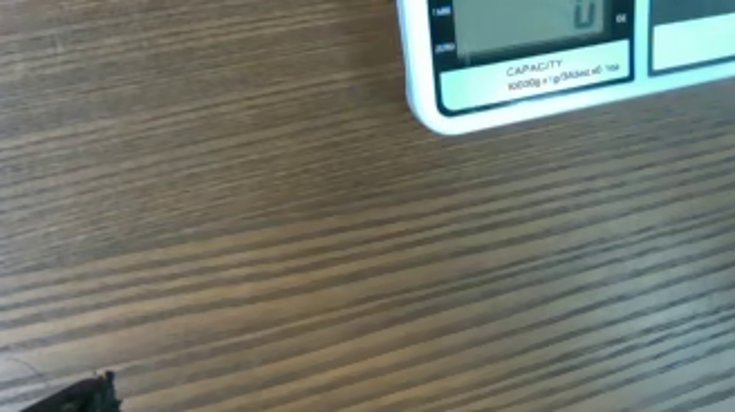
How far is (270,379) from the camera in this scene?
0.798 feet

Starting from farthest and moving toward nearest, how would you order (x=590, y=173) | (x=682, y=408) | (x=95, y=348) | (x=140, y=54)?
(x=682, y=408) > (x=590, y=173) > (x=95, y=348) > (x=140, y=54)

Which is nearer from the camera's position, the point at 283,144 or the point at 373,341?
the point at 283,144

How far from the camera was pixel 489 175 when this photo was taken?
0.785ft

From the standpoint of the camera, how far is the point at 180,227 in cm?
22.2

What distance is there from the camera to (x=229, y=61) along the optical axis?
211 millimetres

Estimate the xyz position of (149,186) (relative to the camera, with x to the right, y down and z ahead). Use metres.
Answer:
(-0.060, -0.006, 0.217)

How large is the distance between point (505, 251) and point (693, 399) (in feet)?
0.39

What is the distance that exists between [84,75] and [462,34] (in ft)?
0.34

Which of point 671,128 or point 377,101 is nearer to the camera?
point 377,101

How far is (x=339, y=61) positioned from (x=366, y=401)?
0.380 feet

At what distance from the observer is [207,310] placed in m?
0.23

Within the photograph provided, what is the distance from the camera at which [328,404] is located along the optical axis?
251mm

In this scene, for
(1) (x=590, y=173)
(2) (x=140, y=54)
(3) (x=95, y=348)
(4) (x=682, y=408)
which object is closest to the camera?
(2) (x=140, y=54)

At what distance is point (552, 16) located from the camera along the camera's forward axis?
0.21 m

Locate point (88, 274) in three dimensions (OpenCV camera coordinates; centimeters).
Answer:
(-7.7, 1.9, 22.1)

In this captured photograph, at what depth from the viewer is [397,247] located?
0.24 meters

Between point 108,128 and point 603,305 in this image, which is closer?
point 108,128

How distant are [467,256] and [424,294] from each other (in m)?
0.02

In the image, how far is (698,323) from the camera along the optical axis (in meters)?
0.28

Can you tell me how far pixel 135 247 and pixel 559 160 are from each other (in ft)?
0.45

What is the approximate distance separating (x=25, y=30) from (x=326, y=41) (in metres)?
0.08

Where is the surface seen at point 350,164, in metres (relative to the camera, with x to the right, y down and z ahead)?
(-0.004, -0.013, 0.228)
